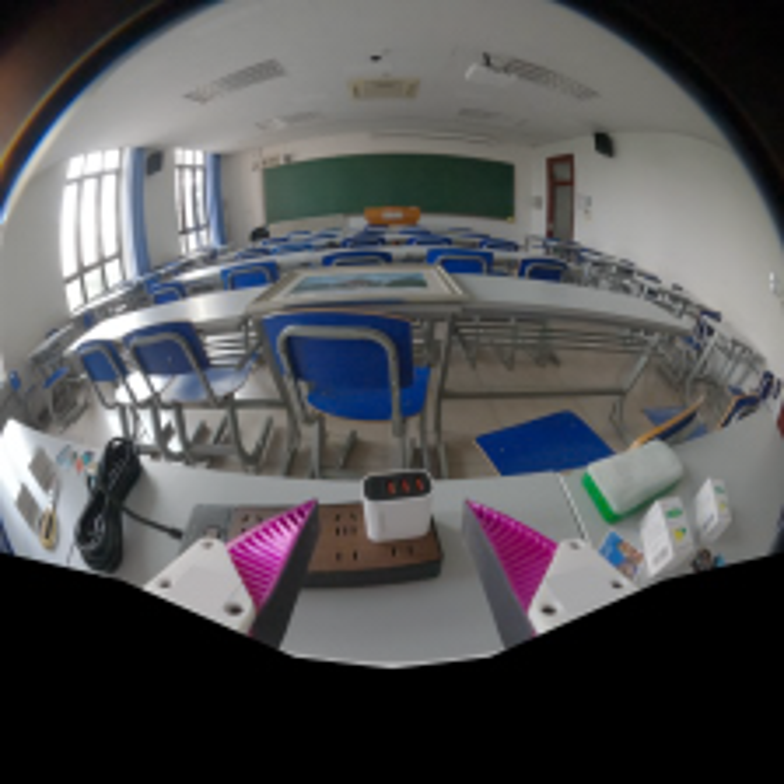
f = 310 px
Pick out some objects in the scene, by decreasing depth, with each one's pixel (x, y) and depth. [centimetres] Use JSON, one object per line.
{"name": "green chalkboard", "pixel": [435, 183], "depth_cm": 525.8}
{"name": "brown door", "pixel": [558, 169], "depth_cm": 427.0}
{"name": "blue chair", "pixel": [250, 274], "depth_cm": 159.6}
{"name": "blue chair", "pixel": [351, 257], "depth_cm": 151.7}
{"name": "blue chair", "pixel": [166, 292], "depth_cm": 146.3}
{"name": "framed picture", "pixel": [330, 285], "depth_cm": 95.2}
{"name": "blue chair", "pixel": [176, 351], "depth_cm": 80.5}
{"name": "blue chair", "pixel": [558, 442], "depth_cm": 80.3}
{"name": "blue chair", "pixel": [358, 365], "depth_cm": 72.9}
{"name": "brown power strip", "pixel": [344, 554], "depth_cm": 20.8}

